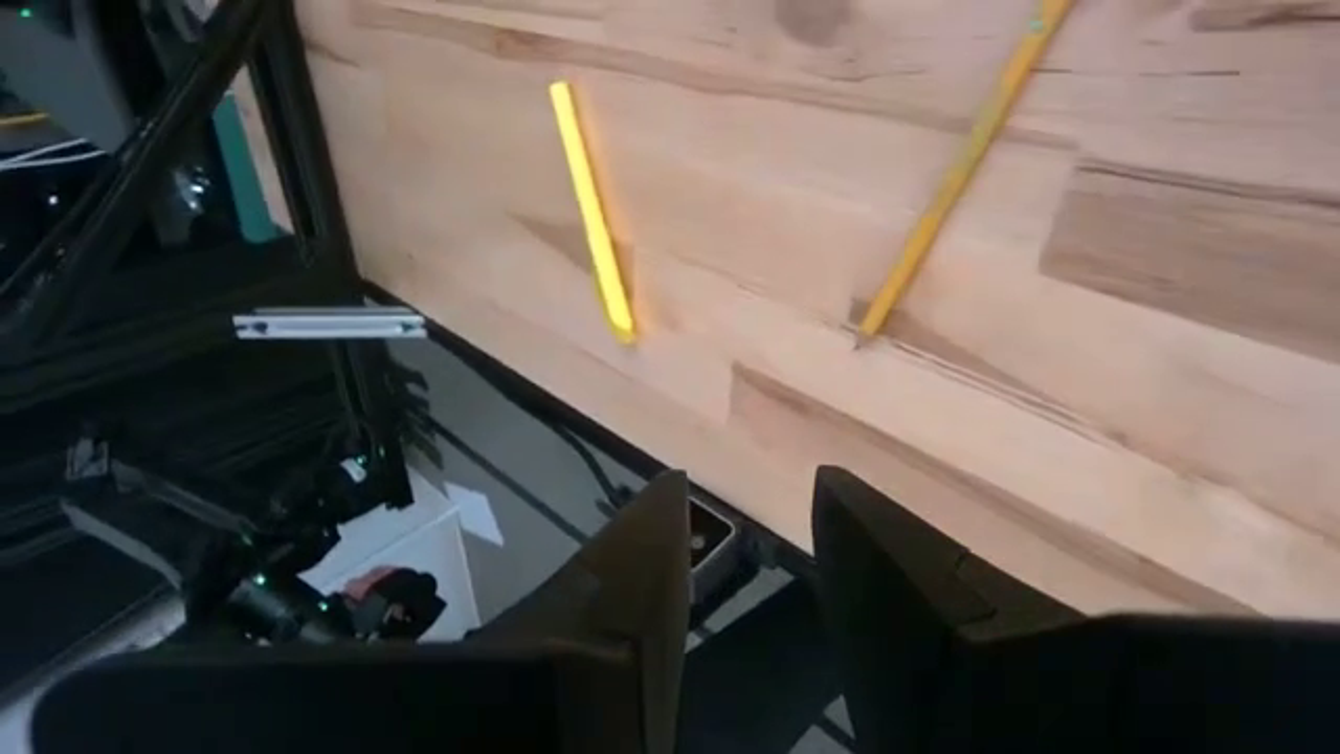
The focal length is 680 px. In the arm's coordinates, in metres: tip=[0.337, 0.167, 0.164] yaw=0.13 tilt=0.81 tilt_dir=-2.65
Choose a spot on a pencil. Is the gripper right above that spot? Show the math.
Pencil: pixel (953, 179)
Going straight down, the gripper lands at: (1098, 217)
Error right in the image ≈ -0.045 m
Error up in the image ≈ 0.002 m
Image right, in the arm's axes = (cos(yaw), sin(yaw)) = (cos(0.13), sin(0.13)) = (0.992, 0.130)
Image up, in the arm's axes = (-sin(yaw), cos(yaw)) = (-0.130, 0.992)
Move = error right · image right + error up · image up = -0.045 · (0.992, 0.130) + 0.002 · (-0.130, 0.992) = (-0.045, -0.004) m
Goal = tip + move = (0.337, 0.167) + (-0.045, -0.004) = (0.292, 0.163) m
Distance to move = √((-0.045)² + (-0.004)²) = 0.045 m
Lined up (within 0.02 m)? 0.045 ≥ 0.02, so no
